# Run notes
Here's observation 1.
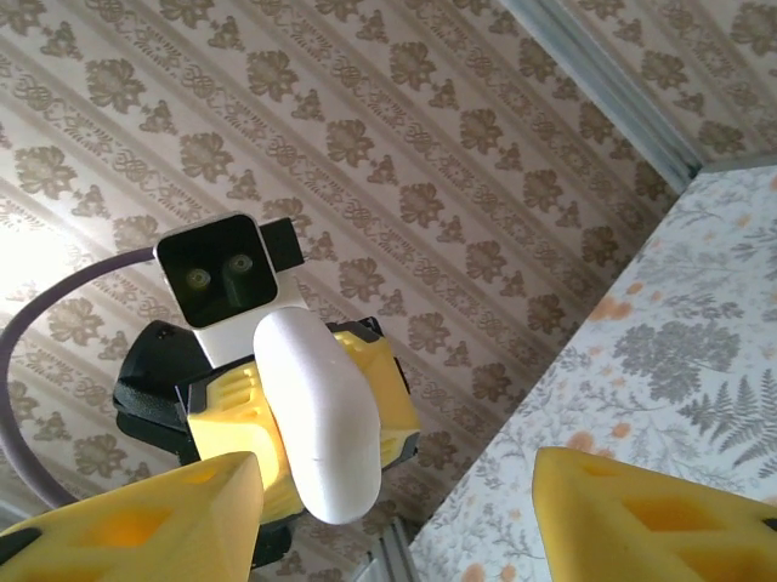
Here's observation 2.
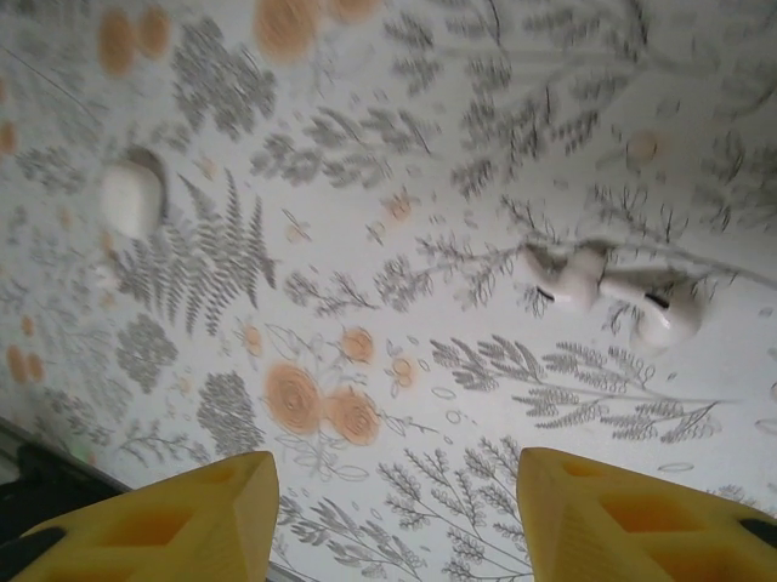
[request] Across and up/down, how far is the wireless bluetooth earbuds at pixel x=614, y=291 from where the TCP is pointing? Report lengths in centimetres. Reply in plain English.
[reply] Needs 7.9 centimetres to the right and 0.0 centimetres up to point at the wireless bluetooth earbuds at pixel x=614, y=291.
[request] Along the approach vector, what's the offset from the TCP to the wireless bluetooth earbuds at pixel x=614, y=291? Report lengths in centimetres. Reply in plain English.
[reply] 8.2 centimetres.
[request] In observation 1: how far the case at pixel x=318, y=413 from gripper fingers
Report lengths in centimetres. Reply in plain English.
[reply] Around 2.2 centimetres, I'd say.
